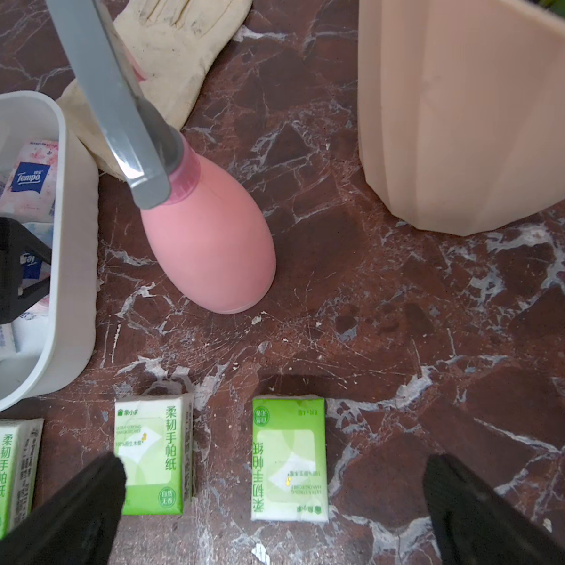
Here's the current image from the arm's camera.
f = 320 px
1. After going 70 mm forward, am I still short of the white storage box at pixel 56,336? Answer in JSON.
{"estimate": true}
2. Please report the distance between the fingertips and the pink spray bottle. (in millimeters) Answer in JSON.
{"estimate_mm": 113}
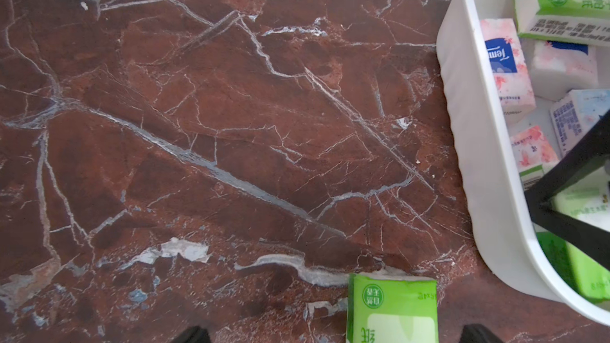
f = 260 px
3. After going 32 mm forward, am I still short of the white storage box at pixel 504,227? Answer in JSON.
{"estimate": true}
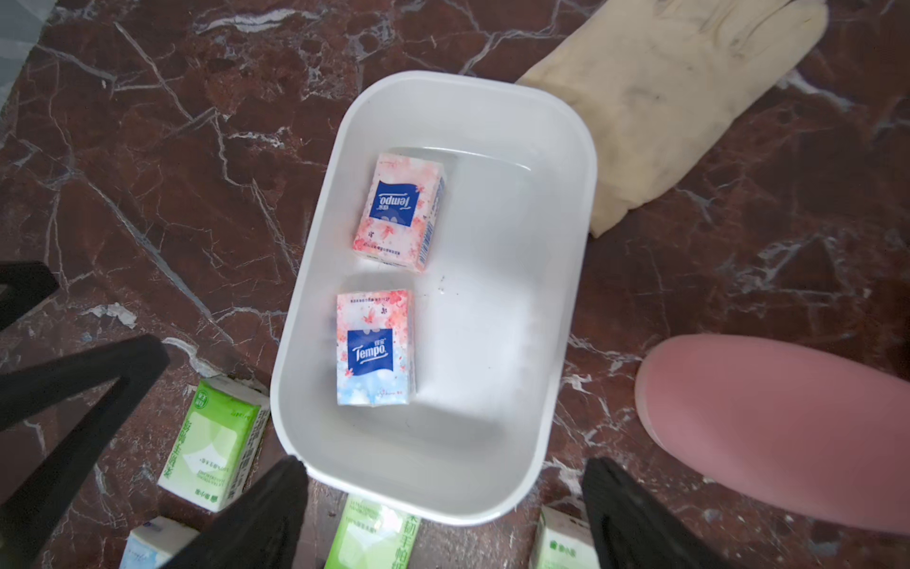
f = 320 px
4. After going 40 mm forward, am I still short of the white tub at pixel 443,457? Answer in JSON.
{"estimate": true}
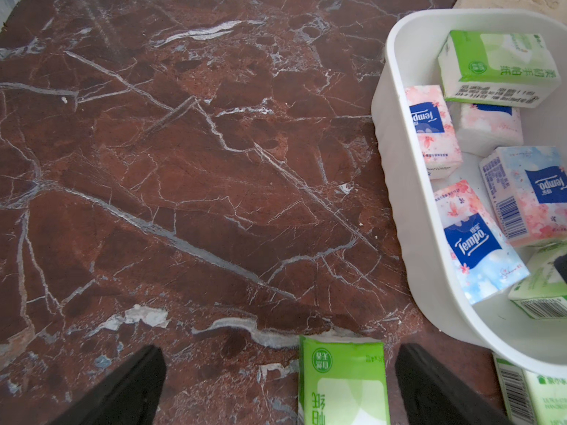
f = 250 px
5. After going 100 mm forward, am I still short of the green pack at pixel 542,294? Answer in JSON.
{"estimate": false}
